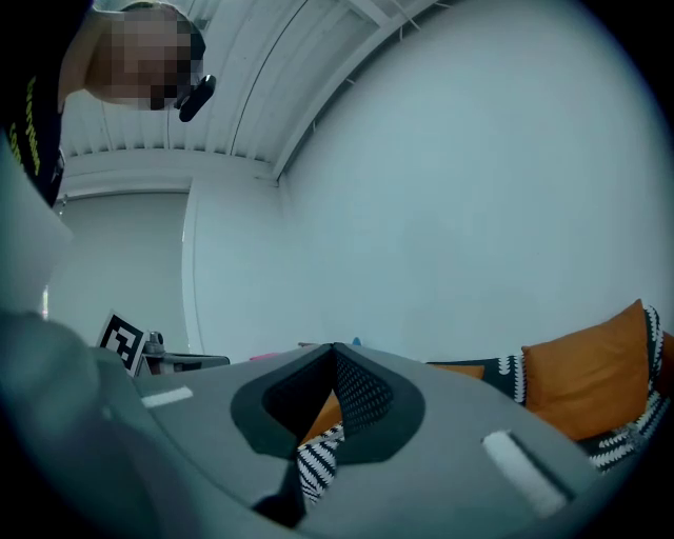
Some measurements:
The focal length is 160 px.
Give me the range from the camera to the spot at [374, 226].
Maybe 915 millimeters.
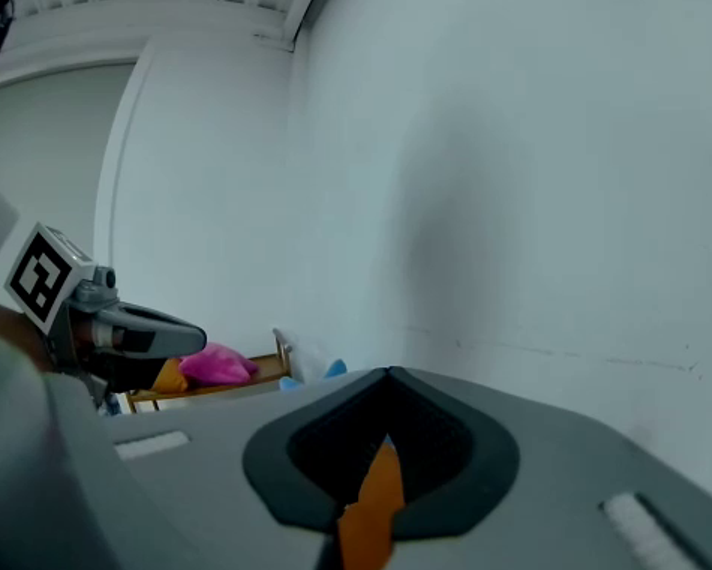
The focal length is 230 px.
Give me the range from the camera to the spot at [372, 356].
Maybe 636 millimeters.
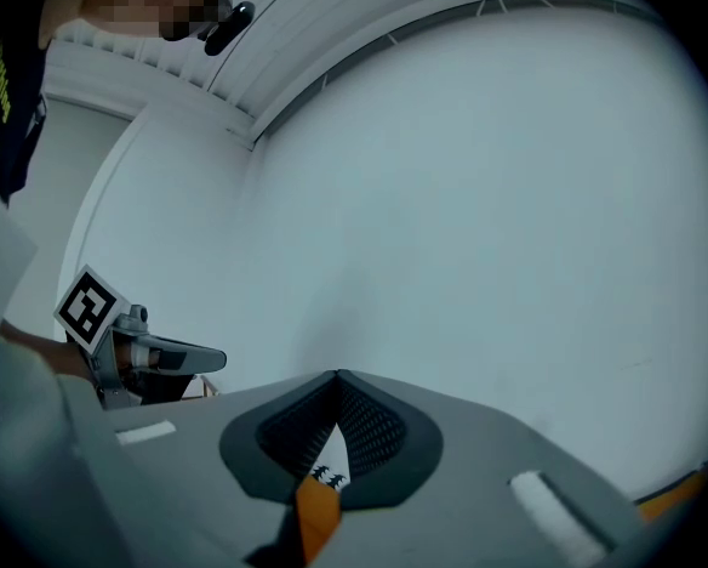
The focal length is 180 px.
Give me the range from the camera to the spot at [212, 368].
Maybe 171 millimeters.
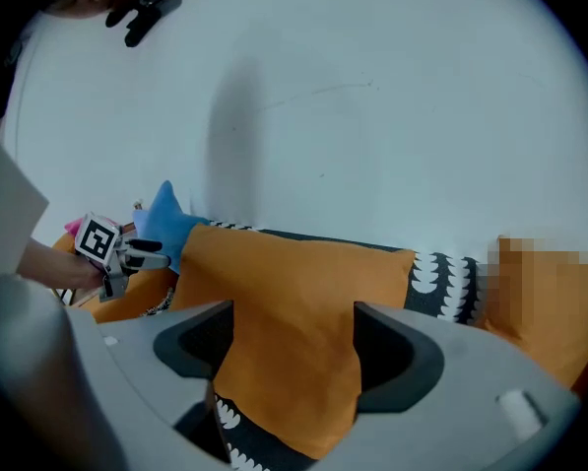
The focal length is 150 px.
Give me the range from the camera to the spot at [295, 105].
Maybe 241 millimeters.
